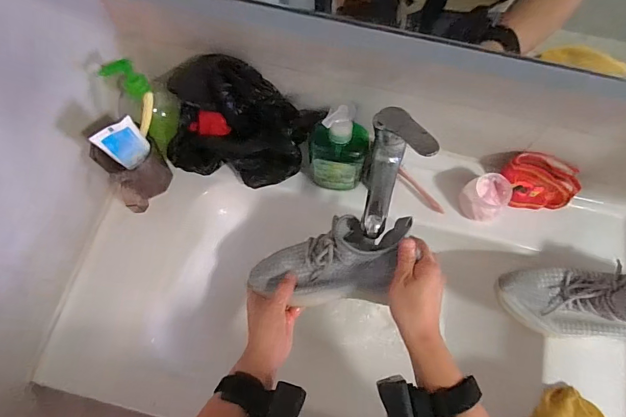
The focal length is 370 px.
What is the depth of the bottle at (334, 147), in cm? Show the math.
Endpoints: (340, 105), (340, 191)
Actual size ≈ 11.8 cm
Size in pixels = 191 - 105 = 86 px
Distance = focal length * actual size / size in pixels = 370 * 11.8 / 86 = 50.8 cm
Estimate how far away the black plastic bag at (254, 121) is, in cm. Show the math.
Endpoints: (178, 115), (324, 115)
Actual size ≈ 21.2 cm
Size in pixels = 324 - 178 = 146 px
Distance = focal length * actual size / size in pixels = 370 * 21.2 / 146 = 53.7 cm
